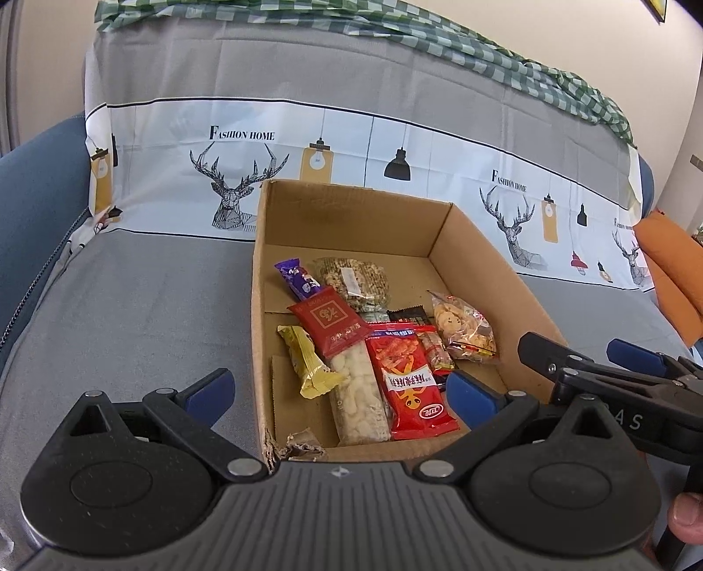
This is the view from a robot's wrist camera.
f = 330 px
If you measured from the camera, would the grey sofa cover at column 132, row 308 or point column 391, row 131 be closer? The grey sofa cover at column 132, row 308 sits closer.
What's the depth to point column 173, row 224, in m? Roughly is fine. Somewhere near 0.49 meters.
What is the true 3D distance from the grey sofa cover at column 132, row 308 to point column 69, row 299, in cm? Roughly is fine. It comes to 11 centimeters.
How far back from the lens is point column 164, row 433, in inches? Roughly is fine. About 3 inches from the camera.
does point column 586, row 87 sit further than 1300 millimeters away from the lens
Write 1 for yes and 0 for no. 0
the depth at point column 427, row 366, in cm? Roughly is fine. Depth: 32 centimeters.
